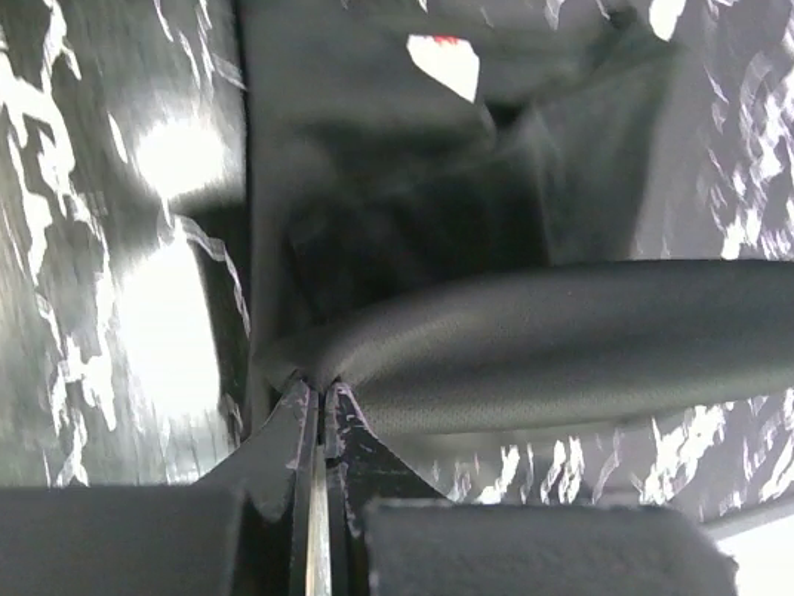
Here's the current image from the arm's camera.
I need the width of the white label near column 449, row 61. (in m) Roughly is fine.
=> That'd be about 0.02 m.
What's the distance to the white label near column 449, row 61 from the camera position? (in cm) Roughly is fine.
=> I'd estimate 24 cm.
